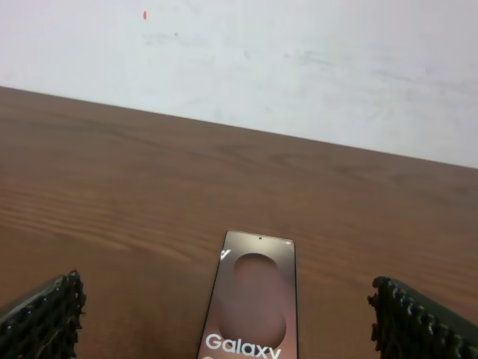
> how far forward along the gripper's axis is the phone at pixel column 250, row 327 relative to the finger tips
11.3 centimeters.
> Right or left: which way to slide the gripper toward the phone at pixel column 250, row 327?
Right for the phone at pixel column 250, row 327.
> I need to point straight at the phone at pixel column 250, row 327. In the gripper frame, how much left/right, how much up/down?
Shift 1.2 centimeters right and 15.2 centimeters down.
